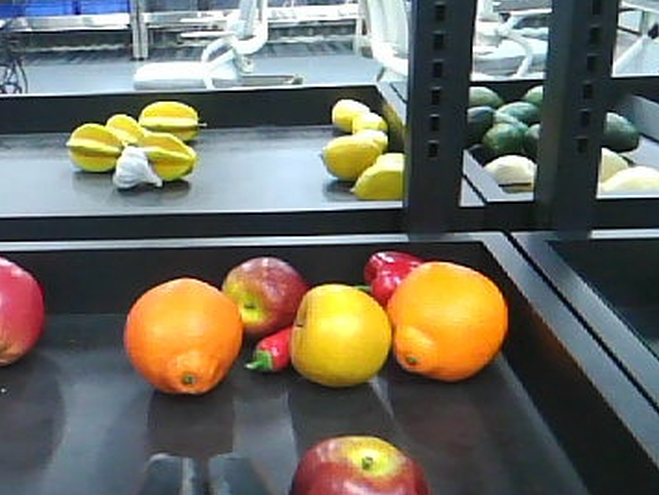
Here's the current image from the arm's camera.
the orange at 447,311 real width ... 9 centimeters
